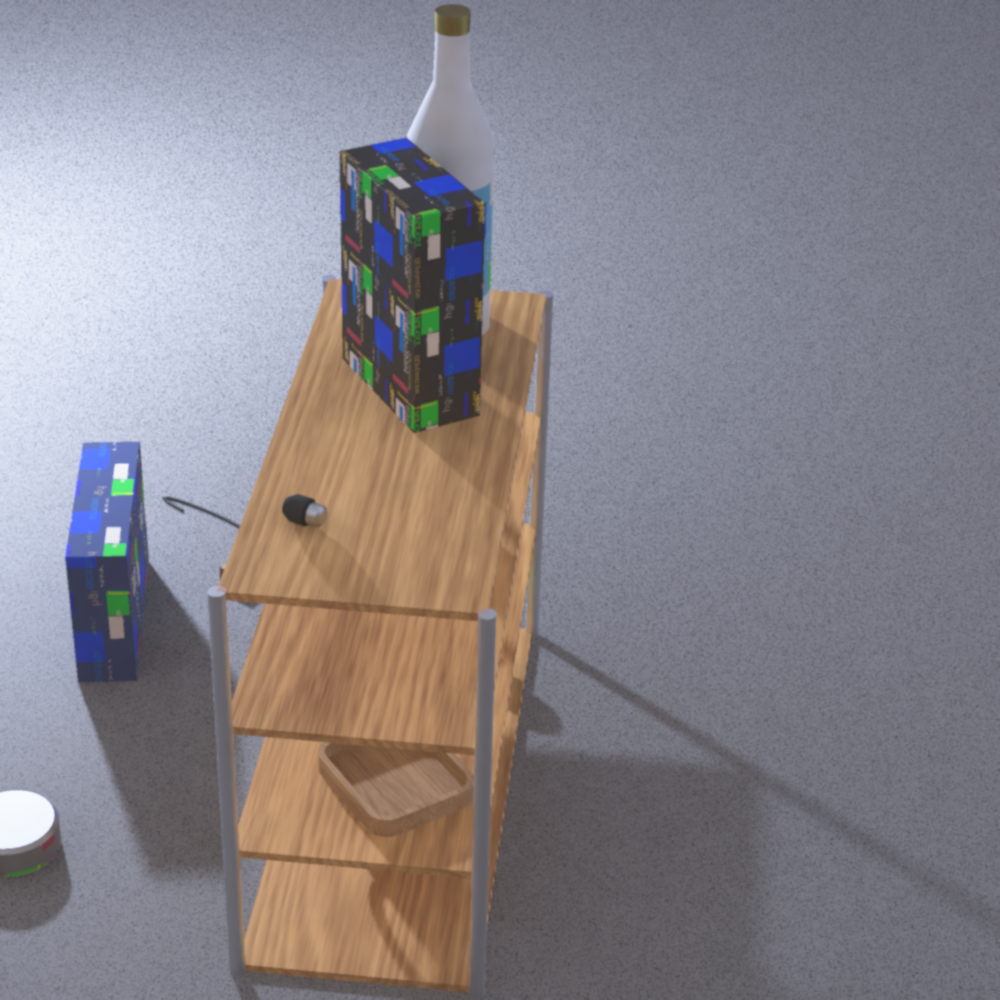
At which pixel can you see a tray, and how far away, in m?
(395, 785), 1.890 m

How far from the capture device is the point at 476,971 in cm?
186.1

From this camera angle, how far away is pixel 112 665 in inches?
87.10

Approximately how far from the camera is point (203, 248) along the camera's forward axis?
3.010m

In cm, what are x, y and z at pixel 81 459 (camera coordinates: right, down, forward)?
(-43.1, -4.2, 228.0)

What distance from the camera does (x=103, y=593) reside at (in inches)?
85.14

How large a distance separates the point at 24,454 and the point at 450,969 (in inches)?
37.77

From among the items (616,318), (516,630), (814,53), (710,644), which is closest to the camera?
(516,630)

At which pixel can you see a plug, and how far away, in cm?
[304, 511], 174.1 cm

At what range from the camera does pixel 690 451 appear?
8.571ft

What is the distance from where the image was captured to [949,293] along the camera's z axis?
295.8 cm

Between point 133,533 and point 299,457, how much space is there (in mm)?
435

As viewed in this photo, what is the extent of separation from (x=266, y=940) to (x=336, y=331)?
546mm

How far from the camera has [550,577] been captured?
2393mm

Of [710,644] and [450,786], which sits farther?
[710,644]

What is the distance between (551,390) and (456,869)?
1.015m

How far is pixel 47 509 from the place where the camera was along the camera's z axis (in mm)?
2477

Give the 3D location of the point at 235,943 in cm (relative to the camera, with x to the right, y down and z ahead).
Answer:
(-22.4, 37.6, 187.3)
